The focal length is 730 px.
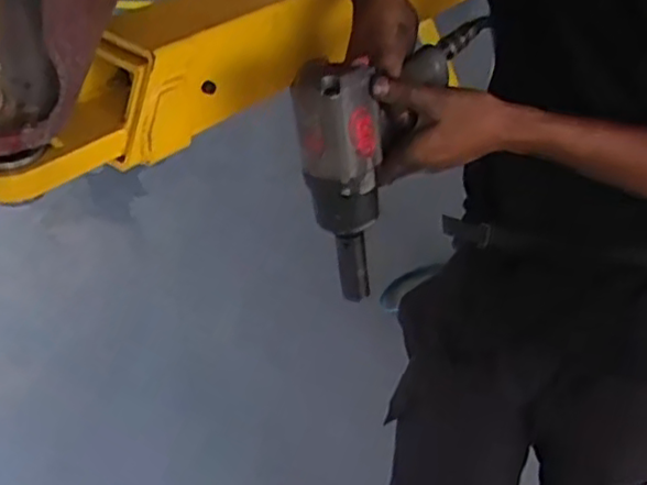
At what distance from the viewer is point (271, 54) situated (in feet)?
2.53

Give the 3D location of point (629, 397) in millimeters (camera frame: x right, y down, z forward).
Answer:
(343, 174, 814)

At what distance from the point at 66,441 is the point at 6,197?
173.2 cm

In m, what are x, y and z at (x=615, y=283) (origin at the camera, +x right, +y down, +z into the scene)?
(0.300, 0.042, 0.748)

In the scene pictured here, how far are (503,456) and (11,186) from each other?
77.6 centimetres

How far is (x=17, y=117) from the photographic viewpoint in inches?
17.59

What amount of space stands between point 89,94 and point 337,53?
0.816 ft

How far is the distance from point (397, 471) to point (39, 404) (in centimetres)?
134.4

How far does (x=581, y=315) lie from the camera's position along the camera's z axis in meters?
0.78

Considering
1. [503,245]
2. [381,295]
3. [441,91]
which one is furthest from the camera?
[381,295]

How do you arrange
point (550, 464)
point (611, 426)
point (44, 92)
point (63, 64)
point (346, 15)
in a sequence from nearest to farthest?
1. point (63, 64)
2. point (44, 92)
3. point (346, 15)
4. point (611, 426)
5. point (550, 464)

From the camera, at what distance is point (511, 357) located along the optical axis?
828mm

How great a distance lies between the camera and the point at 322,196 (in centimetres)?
68.3

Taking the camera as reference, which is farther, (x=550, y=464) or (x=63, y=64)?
(x=550, y=464)

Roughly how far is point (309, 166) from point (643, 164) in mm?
302

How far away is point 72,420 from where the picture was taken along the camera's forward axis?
218.0 cm

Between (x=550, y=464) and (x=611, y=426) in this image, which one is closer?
(x=611, y=426)

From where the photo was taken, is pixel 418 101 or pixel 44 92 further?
pixel 418 101

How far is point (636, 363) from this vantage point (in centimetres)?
79.0

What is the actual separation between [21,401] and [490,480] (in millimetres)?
1426

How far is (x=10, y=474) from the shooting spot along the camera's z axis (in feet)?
6.56

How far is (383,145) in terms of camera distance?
0.68m

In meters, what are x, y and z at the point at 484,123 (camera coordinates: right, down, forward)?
(0.147, -0.109, 0.667)
